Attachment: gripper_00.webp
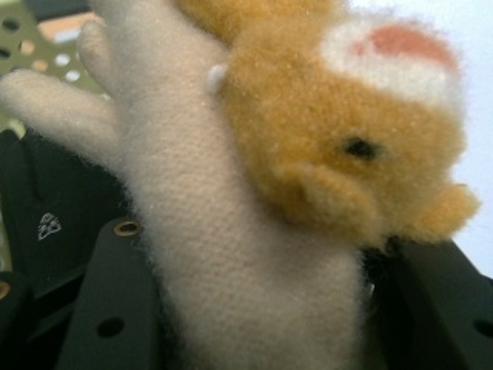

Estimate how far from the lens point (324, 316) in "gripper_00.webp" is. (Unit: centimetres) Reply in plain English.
The depth of point (324, 316) in "gripper_00.webp" is 6.9 centimetres.
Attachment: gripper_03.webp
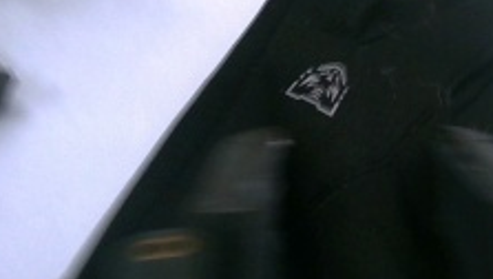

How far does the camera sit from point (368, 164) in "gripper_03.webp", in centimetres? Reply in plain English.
Point (368, 164) in "gripper_03.webp" lies at roughly 12.7 centimetres from the camera.
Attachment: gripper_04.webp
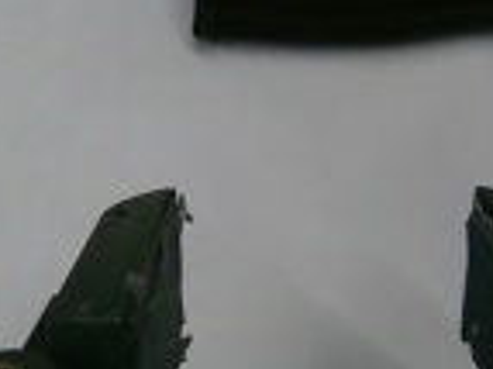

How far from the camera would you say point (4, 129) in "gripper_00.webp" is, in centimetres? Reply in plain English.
Measured from the camera, point (4, 129) in "gripper_00.webp" is 21.3 centimetres away.
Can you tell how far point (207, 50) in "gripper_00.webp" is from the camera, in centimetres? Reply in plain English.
The camera sees point (207, 50) in "gripper_00.webp" at a depth of 8.1 centimetres.
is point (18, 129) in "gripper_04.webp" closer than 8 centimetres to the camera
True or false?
False.
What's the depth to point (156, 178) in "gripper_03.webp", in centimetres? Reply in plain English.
The image puts point (156, 178) in "gripper_03.webp" at a depth of 16.5 centimetres.
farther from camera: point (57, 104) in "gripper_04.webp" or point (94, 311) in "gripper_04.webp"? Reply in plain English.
Comparing how far point (57, 104) in "gripper_04.webp" and point (94, 311) in "gripper_04.webp" are from the camera, the farther is point (57, 104) in "gripper_04.webp".
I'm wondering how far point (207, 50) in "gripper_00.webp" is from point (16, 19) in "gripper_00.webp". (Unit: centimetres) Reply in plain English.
A straight line from point (16, 19) in "gripper_00.webp" to point (207, 50) in "gripper_00.webp" would be 15.3 centimetres long.
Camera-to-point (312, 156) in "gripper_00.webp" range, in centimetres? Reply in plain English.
Point (312, 156) in "gripper_00.webp" sits 6.3 centimetres from the camera.
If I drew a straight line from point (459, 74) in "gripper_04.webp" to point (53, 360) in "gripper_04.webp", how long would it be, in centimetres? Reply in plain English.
The estimated distance from point (53, 360) in "gripper_04.webp" to point (459, 74) in "gripper_04.webp" is 13.2 centimetres.
